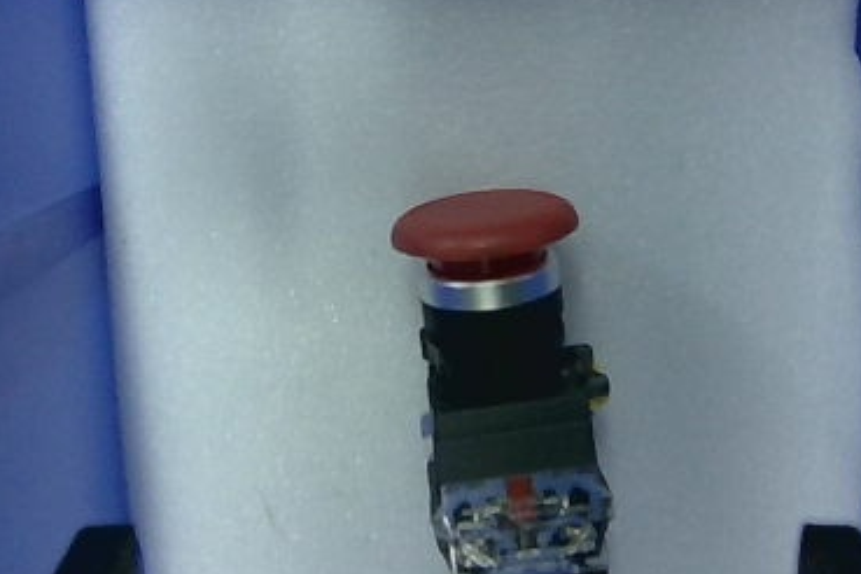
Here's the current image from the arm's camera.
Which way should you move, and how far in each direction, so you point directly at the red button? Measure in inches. Right by 0.3 in, then up by 1.5 in
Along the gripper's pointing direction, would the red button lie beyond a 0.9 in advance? Yes
